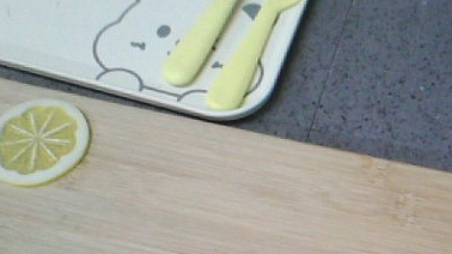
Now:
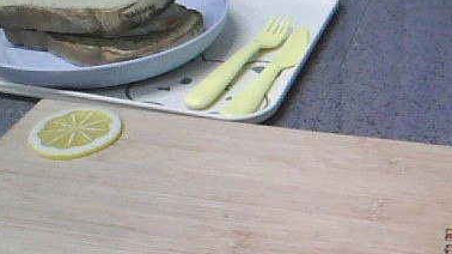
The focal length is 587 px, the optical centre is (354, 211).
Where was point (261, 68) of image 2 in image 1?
[255, 9]
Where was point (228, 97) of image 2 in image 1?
[216, 63]
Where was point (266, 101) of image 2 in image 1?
[259, 72]
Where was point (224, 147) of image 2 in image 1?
[209, 171]
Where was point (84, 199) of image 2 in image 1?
[56, 252]
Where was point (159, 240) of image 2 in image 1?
out of view
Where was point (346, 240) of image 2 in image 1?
out of view
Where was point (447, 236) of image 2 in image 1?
out of view
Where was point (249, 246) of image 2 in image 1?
out of view
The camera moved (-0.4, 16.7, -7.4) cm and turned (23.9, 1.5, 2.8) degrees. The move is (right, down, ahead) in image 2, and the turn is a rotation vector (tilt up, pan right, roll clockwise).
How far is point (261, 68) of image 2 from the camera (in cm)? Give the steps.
In image 1: (255, 9)
Lens distortion: small
Without the rotation = (255, 9) rotated by (-23.9, -1.5, -2.8) degrees = (241, 266)
Disparity in y = 266 - 68 = 198 px
Pixels from centre = 266 - 211 = 55 px
Depth = (focal length * move down - pixels from centre * move ahead) / disparity = (587 * 16.7 - 55 * (-7.4)) / 198 = (9802.9 - (-407)) / 198 = 10209.9 / 198 = 51.6 cm
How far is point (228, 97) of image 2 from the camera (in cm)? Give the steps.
In image 1: (216, 63)
Lens distortion: small
Without the rotation = (216, 63) rotated by (-23.9, -1.5, -2.8) degrees = (201, 319)
Disparity in y = 319 - 97 = 222 px
Pixels from centre = 319 - 211 = 108 px
Depth = (focal length * move down - pixels from centre * move ahead) / disparity = (587 * 16.7 - 108 * (-7.4)) / 222 = (9802.9 - (-799.2)) / 222 = 10602.1 / 222 = 47.8 cm
